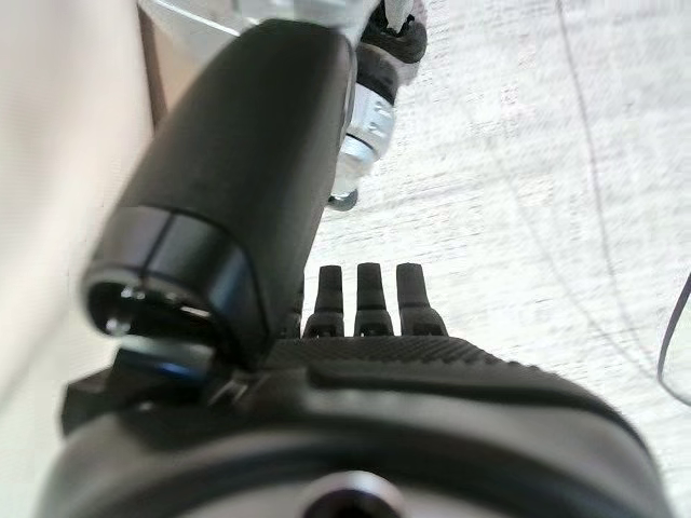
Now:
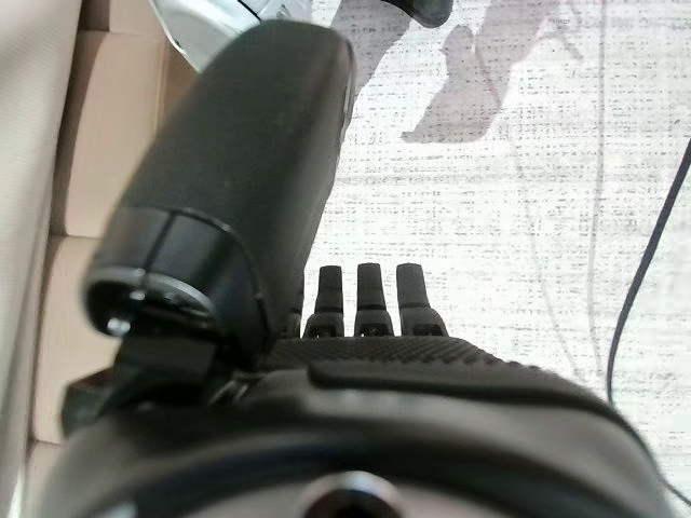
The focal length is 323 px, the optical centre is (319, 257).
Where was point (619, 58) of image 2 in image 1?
[576, 59]
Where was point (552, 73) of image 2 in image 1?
[523, 83]
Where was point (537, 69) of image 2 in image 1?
[510, 82]
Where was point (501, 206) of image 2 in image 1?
[504, 204]
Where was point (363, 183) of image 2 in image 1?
[384, 209]
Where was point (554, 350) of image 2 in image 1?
[569, 311]
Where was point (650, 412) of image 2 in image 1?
[653, 342]
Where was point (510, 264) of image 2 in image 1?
[521, 250]
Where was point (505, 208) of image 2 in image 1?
[504, 206]
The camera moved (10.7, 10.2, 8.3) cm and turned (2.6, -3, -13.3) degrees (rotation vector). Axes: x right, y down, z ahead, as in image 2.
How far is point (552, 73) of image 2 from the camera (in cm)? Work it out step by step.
Same point in image 1: (523, 83)
Lens distortion: small
With the camera's turn undone = (523, 83) rotated by (-2.6, 3, 13.3) degrees = (577, 149)
Parallax in y = 149 - 73 = 76 px
Pixels from centre = 149 - 257 = -108 px
Depth = (focal length · move down - pixels from centre · move ahead) / parallax = (323 · 10.2 - (-108) · 8.3) / 76 = (3294.6 - (-896.4)) / 76 = 4191 / 76 = 55.1 cm
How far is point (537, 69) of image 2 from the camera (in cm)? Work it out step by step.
Same point in image 1: (510, 82)
Lens distortion: small
With the camera's turn undone = (510, 82) rotated by (-2.6, 3, 13.3) degrees = (564, 145)
Parallax in y = 145 - 69 = 76 px
Pixels from centre = 145 - 257 = -112 px
Depth = (focal length · move down - pixels from centre · move ahead) / parallax = (323 · 10.2 - (-112) · 8.3) / 76 = (3294.6 - (-929.6)) / 76 = 4224.2 / 76 = 55.6 cm
